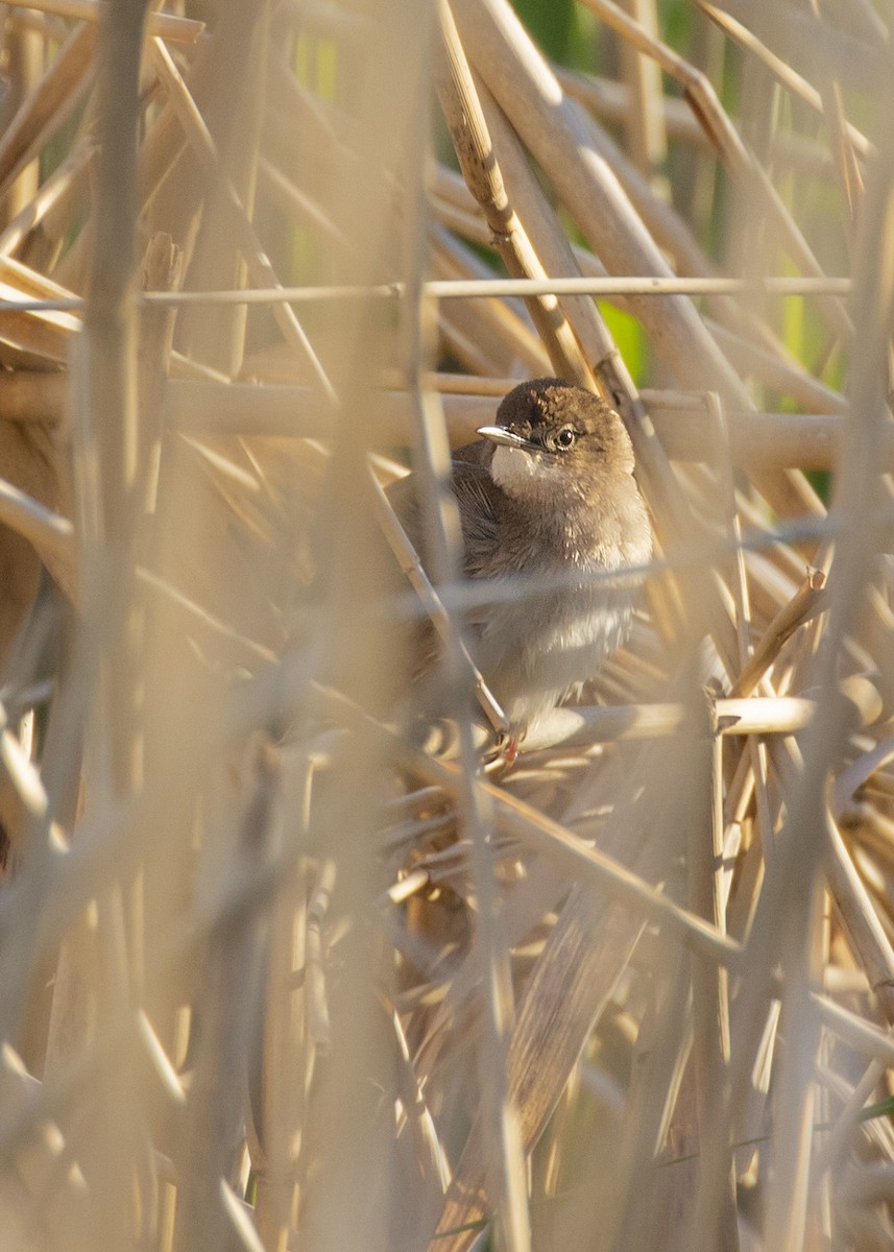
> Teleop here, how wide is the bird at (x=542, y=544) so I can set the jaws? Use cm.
5.6 centimetres
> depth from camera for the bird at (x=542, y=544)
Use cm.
45.3 centimetres
